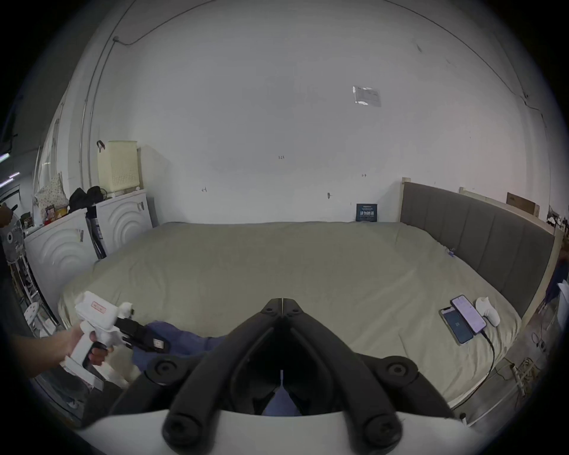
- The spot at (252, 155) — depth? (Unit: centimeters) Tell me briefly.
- The estimated depth of the spot at (252, 155) from the camera is 114.4 cm.
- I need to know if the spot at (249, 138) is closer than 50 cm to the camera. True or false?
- false
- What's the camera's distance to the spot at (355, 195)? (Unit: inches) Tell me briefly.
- The estimated depth of the spot at (355, 195) from the camera is 46.6 in.
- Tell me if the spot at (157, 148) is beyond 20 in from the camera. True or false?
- true
